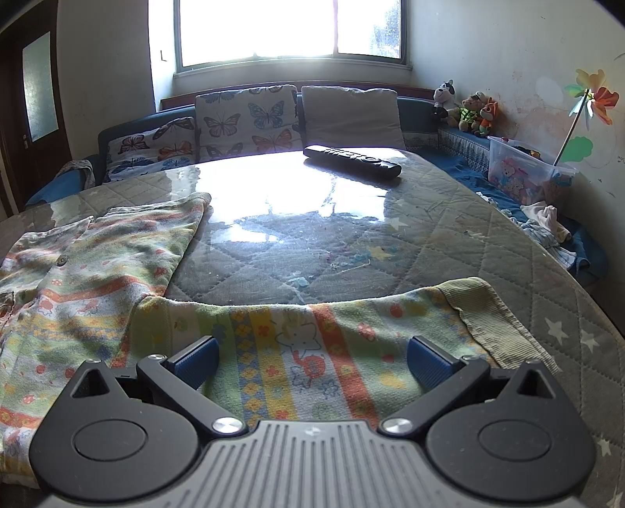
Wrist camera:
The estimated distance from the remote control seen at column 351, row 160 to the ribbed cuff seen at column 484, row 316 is 0.301 meters.
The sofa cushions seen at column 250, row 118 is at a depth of 1.423 meters.
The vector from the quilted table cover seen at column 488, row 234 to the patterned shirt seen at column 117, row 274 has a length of 0.341 meters.
